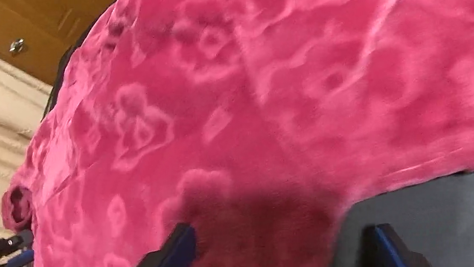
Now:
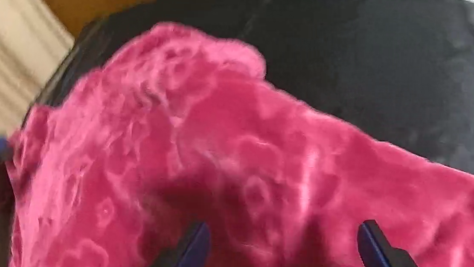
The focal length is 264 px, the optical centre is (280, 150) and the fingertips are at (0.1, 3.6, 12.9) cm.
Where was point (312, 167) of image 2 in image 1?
out of view
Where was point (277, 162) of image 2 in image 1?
[221, 6]
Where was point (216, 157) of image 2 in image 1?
[168, 27]
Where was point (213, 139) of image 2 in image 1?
[161, 14]
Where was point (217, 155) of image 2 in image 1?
[169, 25]
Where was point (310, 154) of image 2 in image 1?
out of view
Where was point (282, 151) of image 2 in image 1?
out of view
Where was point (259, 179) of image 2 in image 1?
[212, 27]
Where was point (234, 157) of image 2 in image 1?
[181, 19]
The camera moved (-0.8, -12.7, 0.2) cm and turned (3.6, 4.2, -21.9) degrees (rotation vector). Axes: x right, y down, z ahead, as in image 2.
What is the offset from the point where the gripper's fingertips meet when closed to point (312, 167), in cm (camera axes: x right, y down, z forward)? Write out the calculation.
Match in image 1: out of view, so can't triangulate
Depth: about 19.1 cm
Right of the camera = (x - centre x) * depth / focal length = (312 - 280) * 19.1 / 264 = 2.3 cm
Down from the camera = (y - centre y) * depth / focal length = (167 - 150) * 19.1 / 264 = 1.2 cm
Offset = (right, down, depth) - fingertips = (2.3, 1.2, 19.1) - (0.1, 3.6, 12.9) = (2.2, -2.4, 6.2) cm
Between the fingers? no
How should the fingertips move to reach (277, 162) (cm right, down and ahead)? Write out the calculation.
Match in image 1: (221, 6)
Lens distortion: too large to triangulate
Depth: about 19.6 cm
Right of the camera = (x - centre x) * depth / focal length = (277 - 280) * 19.6 / 264 = -0.2 cm
Down from the camera = (y - centre y) * depth / focal length = (162 - 150) * 19.6 / 264 = 0.9 cm
Offset = (right, down, depth) - fingertips = (-0.2, 0.9, 19.6) - (0.1, 3.6, 12.9) = (-0.3, -2.7, 6.7) cm
Between the fingers? no
